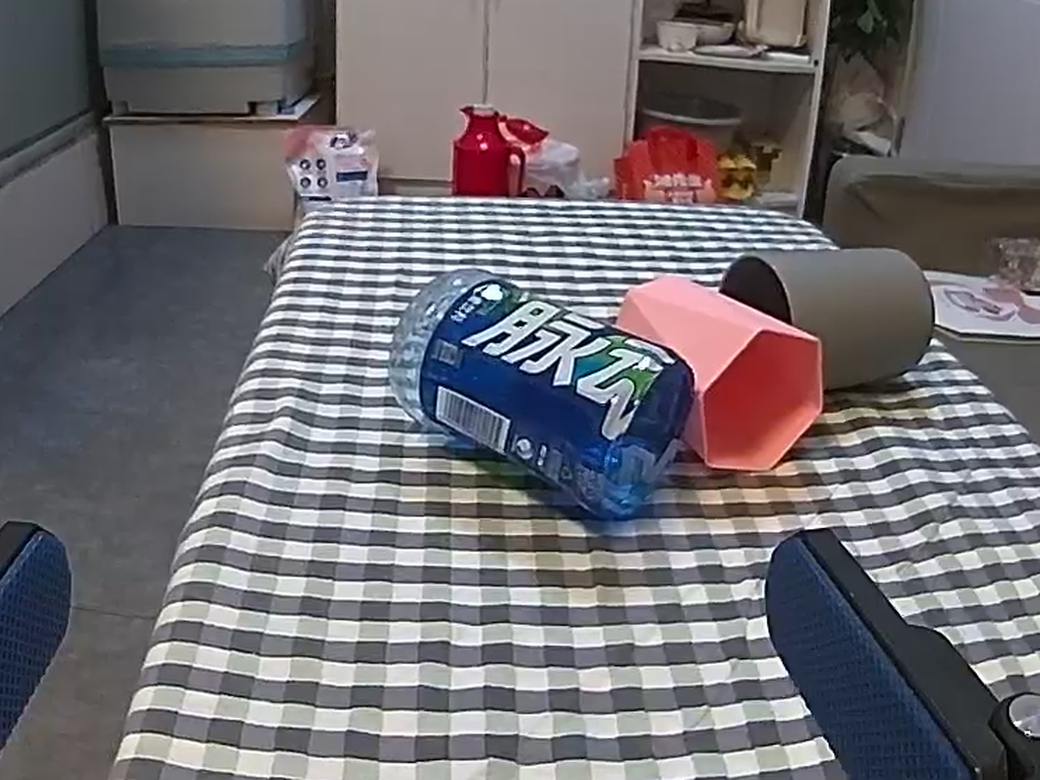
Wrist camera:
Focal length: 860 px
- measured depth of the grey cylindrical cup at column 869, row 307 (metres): 0.37
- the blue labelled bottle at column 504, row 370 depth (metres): 0.32
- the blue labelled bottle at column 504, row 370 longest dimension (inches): 5
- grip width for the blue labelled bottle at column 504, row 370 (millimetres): 61
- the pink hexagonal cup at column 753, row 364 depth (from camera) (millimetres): 327
